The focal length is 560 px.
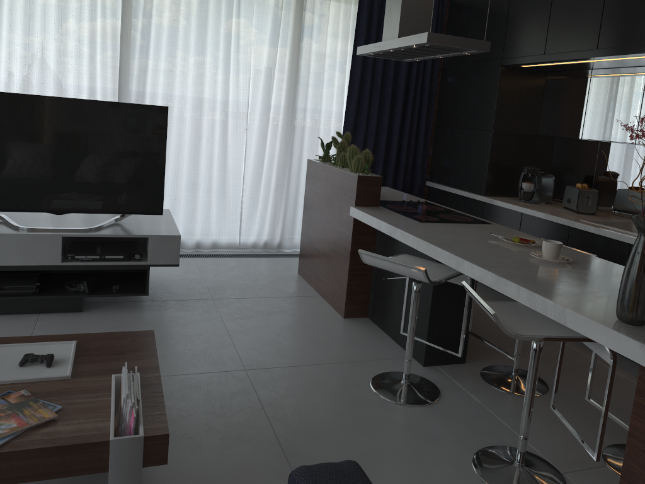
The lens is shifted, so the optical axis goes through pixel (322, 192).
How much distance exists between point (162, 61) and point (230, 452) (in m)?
3.51

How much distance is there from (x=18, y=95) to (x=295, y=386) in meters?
2.28

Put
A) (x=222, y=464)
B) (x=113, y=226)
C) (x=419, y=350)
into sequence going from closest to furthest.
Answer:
(x=222, y=464) → (x=419, y=350) → (x=113, y=226)

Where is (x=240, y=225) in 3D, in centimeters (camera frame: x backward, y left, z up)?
(-518, 76, -31)

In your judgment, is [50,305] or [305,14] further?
[305,14]

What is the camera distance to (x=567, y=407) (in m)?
2.76

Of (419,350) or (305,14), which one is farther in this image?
(305,14)

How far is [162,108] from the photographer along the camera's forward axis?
3.51 meters

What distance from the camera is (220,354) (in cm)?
300

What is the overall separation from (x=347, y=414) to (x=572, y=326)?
1133 mm

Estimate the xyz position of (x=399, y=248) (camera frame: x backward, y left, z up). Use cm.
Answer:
(-339, -47, -34)

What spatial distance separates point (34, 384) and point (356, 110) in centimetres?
393

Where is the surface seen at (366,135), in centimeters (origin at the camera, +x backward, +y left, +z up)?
(-543, -43, 55)

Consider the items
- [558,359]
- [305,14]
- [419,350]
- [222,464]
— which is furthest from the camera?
[305,14]

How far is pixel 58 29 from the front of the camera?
4417mm

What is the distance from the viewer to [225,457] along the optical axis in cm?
212

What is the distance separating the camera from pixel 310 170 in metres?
4.44

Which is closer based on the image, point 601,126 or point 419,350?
point 419,350

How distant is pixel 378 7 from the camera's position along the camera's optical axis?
5.22 metres

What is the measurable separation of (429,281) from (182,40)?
332 cm

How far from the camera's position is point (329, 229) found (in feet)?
13.1

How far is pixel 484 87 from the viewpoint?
4.85 meters

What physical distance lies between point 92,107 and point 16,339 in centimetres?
162
